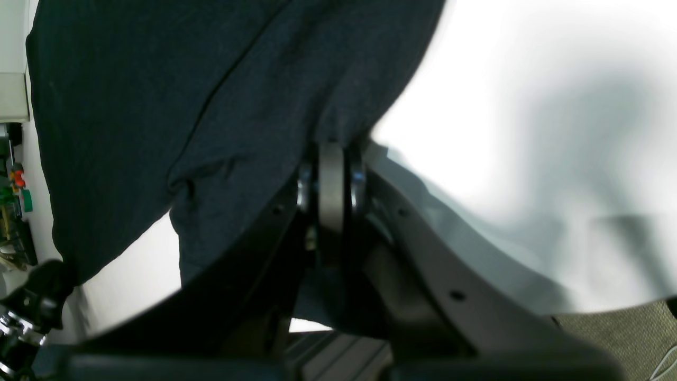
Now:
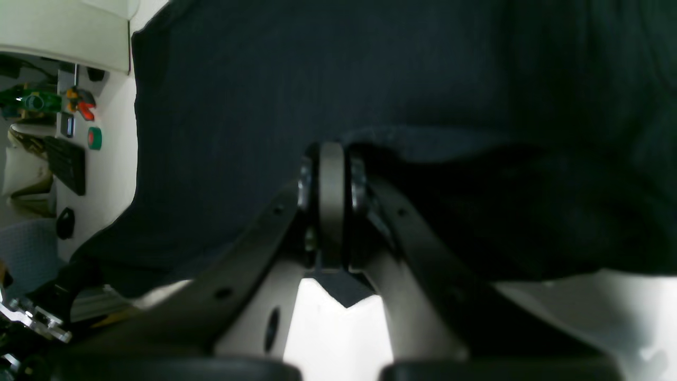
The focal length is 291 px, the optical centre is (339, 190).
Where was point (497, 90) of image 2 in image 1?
out of view
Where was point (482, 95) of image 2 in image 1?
out of view
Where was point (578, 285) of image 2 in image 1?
out of view
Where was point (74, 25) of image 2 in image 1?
out of view
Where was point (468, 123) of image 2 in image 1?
out of view
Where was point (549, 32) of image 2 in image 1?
out of view
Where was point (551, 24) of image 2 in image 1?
out of view
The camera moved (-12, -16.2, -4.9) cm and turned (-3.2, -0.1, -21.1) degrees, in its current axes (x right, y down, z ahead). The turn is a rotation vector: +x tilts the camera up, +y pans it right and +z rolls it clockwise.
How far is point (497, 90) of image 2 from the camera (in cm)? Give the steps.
In image 1: out of view, so can't triangulate
Depth by eye ≈ 16.3 cm
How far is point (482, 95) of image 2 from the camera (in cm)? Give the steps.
In image 1: out of view, so can't triangulate
Depth by eye ≈ 16.7 cm
